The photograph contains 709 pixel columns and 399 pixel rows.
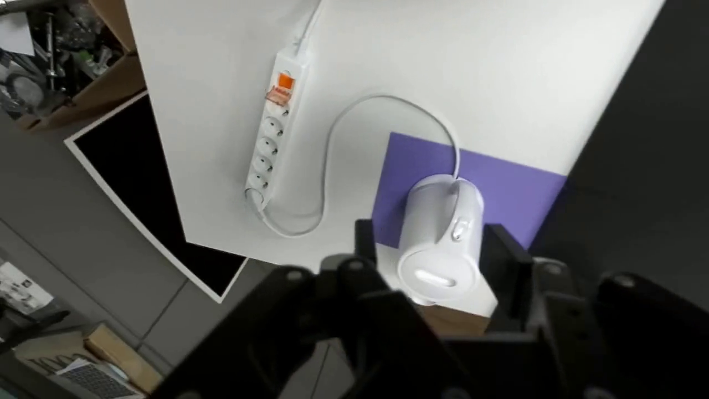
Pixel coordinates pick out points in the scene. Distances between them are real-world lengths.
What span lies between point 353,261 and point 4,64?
143.5cm

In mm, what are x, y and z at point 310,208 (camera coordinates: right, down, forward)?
(-95, 14, 835)

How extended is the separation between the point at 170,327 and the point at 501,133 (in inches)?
54.93

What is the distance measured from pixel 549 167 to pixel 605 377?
64.0cm

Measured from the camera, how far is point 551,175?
65.7 centimetres

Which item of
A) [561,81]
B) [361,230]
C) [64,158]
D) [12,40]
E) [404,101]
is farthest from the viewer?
[64,158]

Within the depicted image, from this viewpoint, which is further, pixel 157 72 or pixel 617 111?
pixel 157 72

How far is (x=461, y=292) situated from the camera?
0.61 m

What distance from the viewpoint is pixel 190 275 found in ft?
4.72

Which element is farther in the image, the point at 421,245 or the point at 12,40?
the point at 12,40

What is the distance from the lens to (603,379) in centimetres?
7.3

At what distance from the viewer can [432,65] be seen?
0.60 metres

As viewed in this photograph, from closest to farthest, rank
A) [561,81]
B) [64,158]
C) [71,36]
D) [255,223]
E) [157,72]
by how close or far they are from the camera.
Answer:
[561,81], [157,72], [255,223], [71,36], [64,158]

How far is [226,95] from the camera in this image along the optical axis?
0.72 meters

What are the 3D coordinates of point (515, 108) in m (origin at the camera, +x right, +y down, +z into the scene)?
(0.238, -0.138, 0.607)

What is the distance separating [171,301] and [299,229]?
91.6 cm

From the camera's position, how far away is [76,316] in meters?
1.30

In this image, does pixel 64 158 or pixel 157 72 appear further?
pixel 64 158

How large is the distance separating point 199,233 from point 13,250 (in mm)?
661

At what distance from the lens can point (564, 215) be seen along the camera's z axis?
695 millimetres

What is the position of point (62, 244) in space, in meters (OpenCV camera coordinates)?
(-0.924, 0.134, 1.280)

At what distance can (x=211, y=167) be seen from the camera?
83.6 cm

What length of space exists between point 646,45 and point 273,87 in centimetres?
51.9
